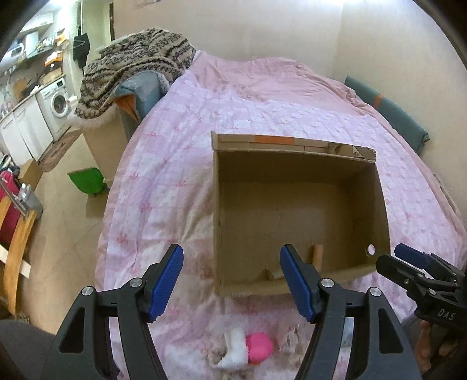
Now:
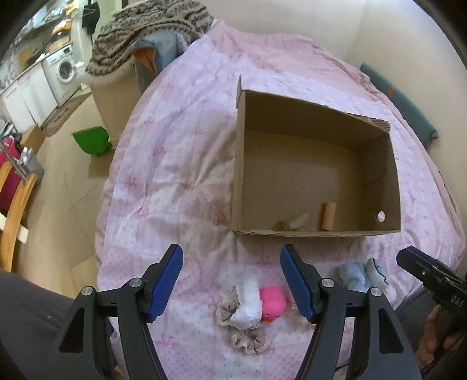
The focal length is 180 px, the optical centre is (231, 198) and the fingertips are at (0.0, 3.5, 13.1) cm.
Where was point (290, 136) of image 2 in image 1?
[270, 181]
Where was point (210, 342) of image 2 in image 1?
out of view
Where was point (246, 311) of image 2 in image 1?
[232, 358]
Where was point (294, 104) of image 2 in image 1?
[268, 154]
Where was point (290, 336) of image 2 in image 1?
[280, 373]
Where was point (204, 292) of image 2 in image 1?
[196, 339]
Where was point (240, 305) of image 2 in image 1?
[228, 351]
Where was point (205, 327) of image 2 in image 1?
[199, 368]
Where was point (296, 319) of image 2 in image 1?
[285, 359]
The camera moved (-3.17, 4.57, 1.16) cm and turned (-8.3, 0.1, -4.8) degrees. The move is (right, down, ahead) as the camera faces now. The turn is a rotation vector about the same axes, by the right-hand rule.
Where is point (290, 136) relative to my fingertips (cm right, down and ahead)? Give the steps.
Same point in image 1: (270, 181)
Lens distortion: too large to triangulate
Depth ≈ 31.3 cm
Right of the camera ≈ 11.1 cm
Down from the camera ≈ -11.9 cm
Offset = (right, down, depth) - fingertips = (11.1, -11.9, 31.3) - (0.0, 3.5, 13.1) = (11.1, -15.4, 18.2) cm
Between the fingers? no
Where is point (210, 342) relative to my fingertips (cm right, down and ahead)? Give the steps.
Same point in image 1: out of view, so can't triangulate
Depth ≈ 17.3 cm
Right of the camera ≈ -2.6 cm
Down from the camera ≈ 18.2 cm
Offset = (right, down, depth) - fingertips = (-2.6, 18.2, 17.3) - (0.0, 3.5, 13.1) = (-2.6, 14.7, 4.2) cm
Between the fingers? no
